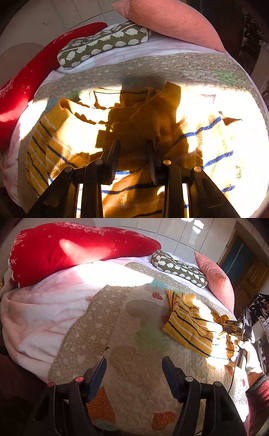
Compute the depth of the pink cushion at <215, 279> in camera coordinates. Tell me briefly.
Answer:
Maybe 44.2 cm.
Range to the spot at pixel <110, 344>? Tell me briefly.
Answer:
That's 22.7 cm.
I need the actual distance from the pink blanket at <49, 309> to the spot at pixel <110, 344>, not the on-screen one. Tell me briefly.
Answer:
approx 22.4 cm
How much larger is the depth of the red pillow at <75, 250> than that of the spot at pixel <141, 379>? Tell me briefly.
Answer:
12.2 cm, approximately.
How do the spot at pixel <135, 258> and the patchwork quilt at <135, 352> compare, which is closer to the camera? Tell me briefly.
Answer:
It looks like the patchwork quilt at <135, 352> is nearer.
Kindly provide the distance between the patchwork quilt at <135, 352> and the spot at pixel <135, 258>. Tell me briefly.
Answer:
roughly 57.6 cm
